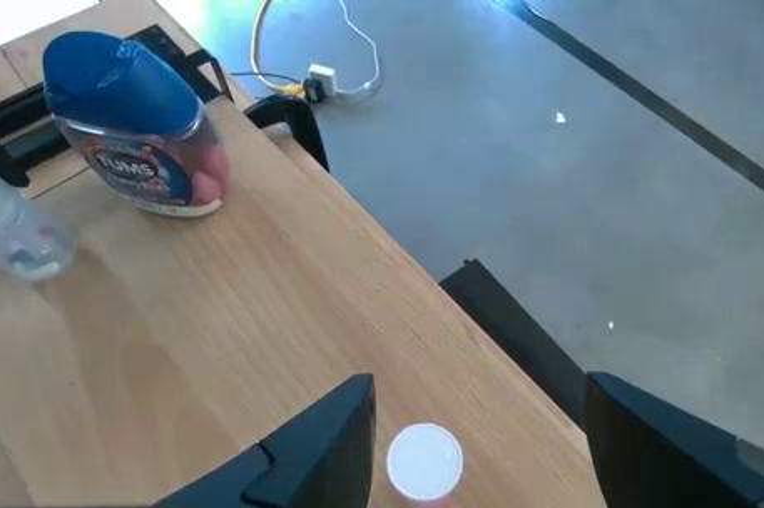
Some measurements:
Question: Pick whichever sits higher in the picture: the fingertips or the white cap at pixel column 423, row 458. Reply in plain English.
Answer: In the picture, the fingertips appear higher than the white cap at pixel column 423, row 458.

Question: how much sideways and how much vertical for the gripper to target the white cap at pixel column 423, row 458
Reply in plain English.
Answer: Correction is 1.6 centimetres left and 6.0 centimetres down.

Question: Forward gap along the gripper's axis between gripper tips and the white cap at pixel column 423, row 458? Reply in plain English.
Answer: 5.9 centimetres ahead.

